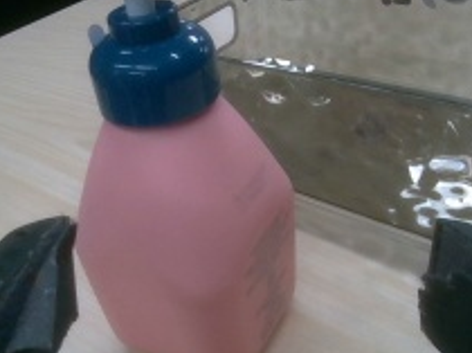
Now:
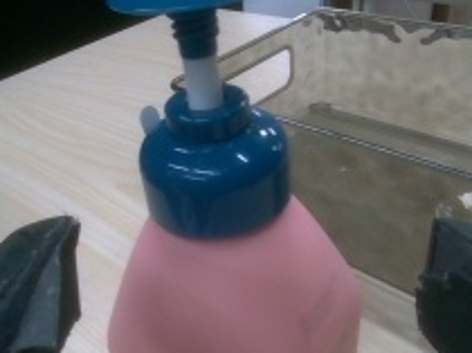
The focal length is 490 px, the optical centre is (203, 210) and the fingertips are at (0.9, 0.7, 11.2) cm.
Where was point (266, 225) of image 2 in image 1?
[199, 116]
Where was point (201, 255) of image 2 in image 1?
[145, 142]
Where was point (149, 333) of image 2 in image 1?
[109, 223]
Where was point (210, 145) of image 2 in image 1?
[147, 45]
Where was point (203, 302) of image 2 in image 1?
[151, 184]
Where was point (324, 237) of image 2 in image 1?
[252, 132]
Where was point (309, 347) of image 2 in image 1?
[244, 221]
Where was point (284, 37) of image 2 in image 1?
out of view
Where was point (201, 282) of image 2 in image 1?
[148, 166]
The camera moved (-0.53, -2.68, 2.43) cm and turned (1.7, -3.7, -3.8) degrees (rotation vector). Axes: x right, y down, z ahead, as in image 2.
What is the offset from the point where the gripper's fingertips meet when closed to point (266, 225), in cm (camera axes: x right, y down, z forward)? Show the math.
Same point in image 1: (199, 116)
Lens distortion: small
Without the rotation = (199, 116) rotated by (-1.7, 3.7, 3.8) degrees = (236, 132)
Parallax in y = 132 - 225 = -93 px
Pixels from centre = 132 - 210 = -78 px
Depth = (focal length * move down - pixels from centre * move ahead) / parallax = (490 * (-2.68) - (-78) * 2.43) / (-93) = (-1313.2 - (-189.54)) / (-93) = -1123.66 / (-93) = 12.1 cm
Right of the camera = (x - centre x) * depth / focal length = (266 - 203) * 12.1 / 490 = 1.6 cm
Down from the camera = (y - centre y) * depth / focal length = (225 - 210) * 12.1 / 490 = 0.4 cm
Offset = (right, down, depth) - fingertips = (1.6, 0.4, 12.1) - (0.9, 0.7, 11.2) = (0.7, -0.3, 0.9) cm
If I closed now, would that point be between the fingertips? maybe
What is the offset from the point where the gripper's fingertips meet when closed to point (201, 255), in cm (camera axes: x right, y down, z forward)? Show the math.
Same point in image 1: (145, 142)
Lens distortion: small
Without the rotation = (145, 142) rotated by (-1.7, 3.7, 3.8) degrees = (181, 154)
Parallax in y = 154 - 255 = -101 px
Pixels from centre = 154 - 210 = -56 px
Depth = (focal length * move down - pixels from centre * move ahead) / parallax = (490 * (-2.68) - (-56) * 2.43) / (-101) = (-1313.2 - (-136.08)) / (-101) = -1177.12 / (-101) = 11.7 cm
Right of the camera = (x - centre x) * depth / focal length = (201 - 203) * 11.7 / 490 = 0.0 cm
Down from the camera = (y - centre y) * depth / focal length = (255 - 210) * 11.7 / 490 = 1.1 cm
Offset = (right, down, depth) - fingertips = (0.0, 1.1, 11.7) - (0.9, 0.7, 11.2) = (-0.9, 0.4, 0.5) cm
If I closed now, would that point be between the fingertips? yes
